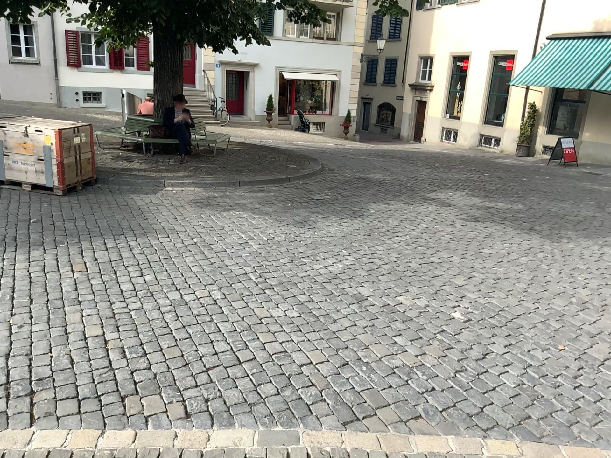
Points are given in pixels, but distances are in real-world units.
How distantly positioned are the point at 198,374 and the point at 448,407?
169 centimetres

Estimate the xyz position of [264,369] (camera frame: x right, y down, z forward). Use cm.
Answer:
(-25, 99, 360)

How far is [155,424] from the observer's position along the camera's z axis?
3.00m

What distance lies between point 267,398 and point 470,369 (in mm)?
1553

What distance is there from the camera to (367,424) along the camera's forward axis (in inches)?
123

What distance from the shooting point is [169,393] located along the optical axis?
10.8 ft

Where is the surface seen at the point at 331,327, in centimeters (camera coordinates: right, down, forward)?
(26, 82, 425)

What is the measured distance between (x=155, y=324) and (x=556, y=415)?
2.98 meters

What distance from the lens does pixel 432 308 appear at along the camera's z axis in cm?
470

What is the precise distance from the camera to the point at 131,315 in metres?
4.21

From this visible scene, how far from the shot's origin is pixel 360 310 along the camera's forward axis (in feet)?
15.0

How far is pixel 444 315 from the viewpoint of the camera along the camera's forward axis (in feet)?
15.0

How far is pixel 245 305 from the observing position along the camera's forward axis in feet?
14.9

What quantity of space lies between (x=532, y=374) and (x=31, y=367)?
354cm

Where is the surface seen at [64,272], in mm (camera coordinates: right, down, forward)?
(-2274, 411, 4902)

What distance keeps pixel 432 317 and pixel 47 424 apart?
3.09 meters

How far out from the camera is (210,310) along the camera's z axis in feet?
14.4
